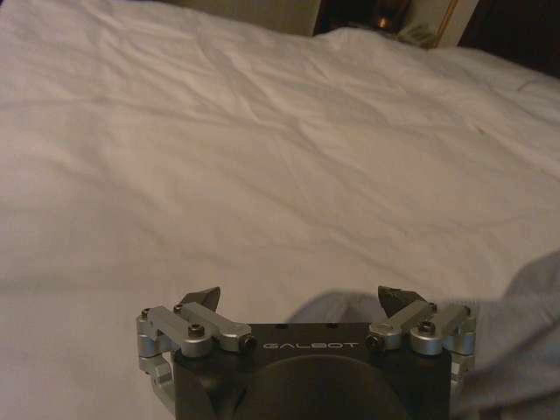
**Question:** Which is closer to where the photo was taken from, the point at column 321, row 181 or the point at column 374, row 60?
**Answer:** the point at column 321, row 181

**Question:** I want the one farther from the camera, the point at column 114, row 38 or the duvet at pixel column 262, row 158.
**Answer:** the point at column 114, row 38

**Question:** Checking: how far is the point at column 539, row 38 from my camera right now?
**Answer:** 65.8 in

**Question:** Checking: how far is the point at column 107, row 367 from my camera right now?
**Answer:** 8.4 in

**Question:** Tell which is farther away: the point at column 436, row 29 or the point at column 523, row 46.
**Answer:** the point at column 436, row 29

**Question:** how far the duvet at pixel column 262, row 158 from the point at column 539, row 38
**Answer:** 75.8 in

